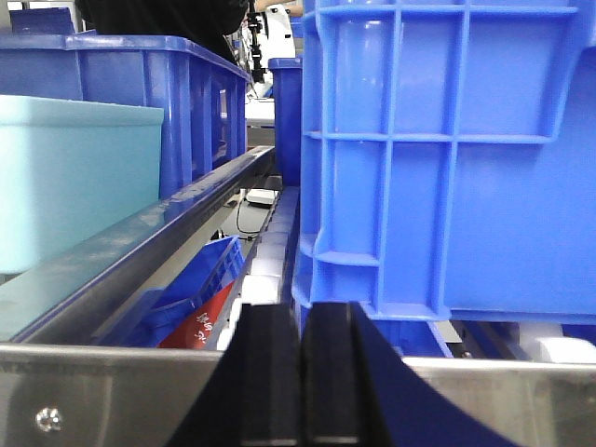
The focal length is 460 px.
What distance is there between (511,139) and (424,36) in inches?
2.39

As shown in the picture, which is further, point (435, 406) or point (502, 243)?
point (502, 243)

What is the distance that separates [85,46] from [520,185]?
15.64 inches

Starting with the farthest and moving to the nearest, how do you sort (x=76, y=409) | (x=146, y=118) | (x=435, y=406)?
(x=146, y=118) > (x=76, y=409) > (x=435, y=406)

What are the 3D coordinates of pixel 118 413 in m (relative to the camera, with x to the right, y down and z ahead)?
(-0.066, 0.076, 0.170)

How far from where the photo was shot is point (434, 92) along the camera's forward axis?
0.208 m

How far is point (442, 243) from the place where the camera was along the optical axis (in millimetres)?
230

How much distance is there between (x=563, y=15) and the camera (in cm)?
19.5

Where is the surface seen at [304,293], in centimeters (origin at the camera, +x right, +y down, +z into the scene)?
(0.4, 4.8, 25.6)

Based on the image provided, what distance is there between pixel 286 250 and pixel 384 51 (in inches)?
8.40

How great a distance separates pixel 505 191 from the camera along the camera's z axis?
8.84 inches

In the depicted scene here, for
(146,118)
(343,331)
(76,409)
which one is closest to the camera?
(343,331)

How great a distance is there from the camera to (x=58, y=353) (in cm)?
17.0

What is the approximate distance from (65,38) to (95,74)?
0.039 m

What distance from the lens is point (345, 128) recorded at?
8.61 inches

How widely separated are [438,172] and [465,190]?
0.67 inches

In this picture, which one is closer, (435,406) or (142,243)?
(435,406)

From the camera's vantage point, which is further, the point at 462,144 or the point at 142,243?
the point at 142,243

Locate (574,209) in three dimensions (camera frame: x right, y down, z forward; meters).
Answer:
(0.138, 0.000, 0.232)

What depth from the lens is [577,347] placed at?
252 millimetres

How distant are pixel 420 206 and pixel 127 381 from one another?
0.150 meters

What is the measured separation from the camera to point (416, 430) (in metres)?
0.064

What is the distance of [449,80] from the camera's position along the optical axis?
0.207 metres
